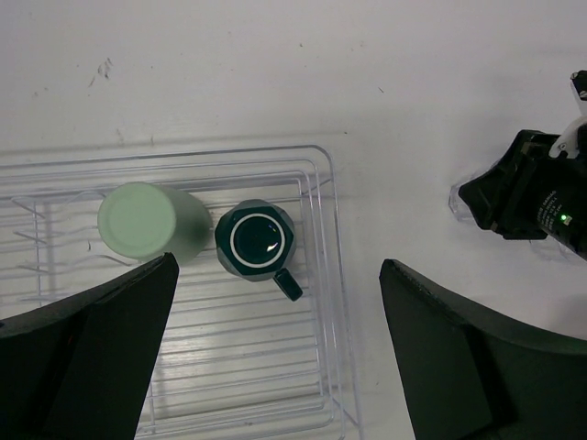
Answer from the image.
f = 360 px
(1) In this image, should the gripper shift left or right to narrow the gap between itself and the mug near <255, 233>?
Solution: Left.
(2) If the dish rack near <255, 364> is your reference, is the mug near <255, 233> up or down in this image?
Solution: Up.
(3) Horizontally, is the gripper to the left or right of the dish rack near <255, 364> in the frame?
Solution: Right.
